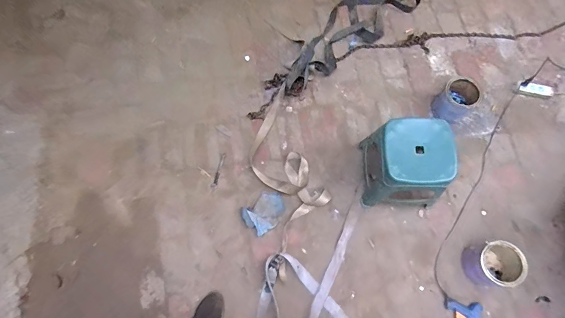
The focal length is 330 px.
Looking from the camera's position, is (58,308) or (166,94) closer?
(58,308)

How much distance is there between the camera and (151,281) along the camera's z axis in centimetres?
138.8

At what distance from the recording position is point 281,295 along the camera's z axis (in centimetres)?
135.1

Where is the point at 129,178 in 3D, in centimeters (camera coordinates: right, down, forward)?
(-71.8, 9.0, 155.2)

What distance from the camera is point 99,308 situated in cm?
135.7

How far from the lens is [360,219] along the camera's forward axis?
4.641 ft

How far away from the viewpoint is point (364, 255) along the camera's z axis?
1380mm

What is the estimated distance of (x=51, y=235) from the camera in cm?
145.2

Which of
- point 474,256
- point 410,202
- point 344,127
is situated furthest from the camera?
point 344,127

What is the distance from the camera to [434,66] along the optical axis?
5.246ft

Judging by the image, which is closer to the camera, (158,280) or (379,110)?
(158,280)

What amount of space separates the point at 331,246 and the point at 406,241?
0.316 metres

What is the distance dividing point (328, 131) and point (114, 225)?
1.058m

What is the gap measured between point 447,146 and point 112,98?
159.4 cm

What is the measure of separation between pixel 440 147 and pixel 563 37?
109.5 centimetres

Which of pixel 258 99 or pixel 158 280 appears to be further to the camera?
pixel 258 99

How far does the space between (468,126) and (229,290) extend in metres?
1.284

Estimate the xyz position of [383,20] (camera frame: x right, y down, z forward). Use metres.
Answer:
(0.507, -0.692, 1.655)

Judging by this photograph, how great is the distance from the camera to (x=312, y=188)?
1451mm

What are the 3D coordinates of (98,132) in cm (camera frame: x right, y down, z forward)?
(-95.3, -13.5, 170.8)

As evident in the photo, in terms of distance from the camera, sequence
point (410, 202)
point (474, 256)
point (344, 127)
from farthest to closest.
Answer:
1. point (344, 127)
2. point (410, 202)
3. point (474, 256)

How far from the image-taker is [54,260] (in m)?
1.403

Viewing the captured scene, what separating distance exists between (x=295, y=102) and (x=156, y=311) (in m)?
1.097
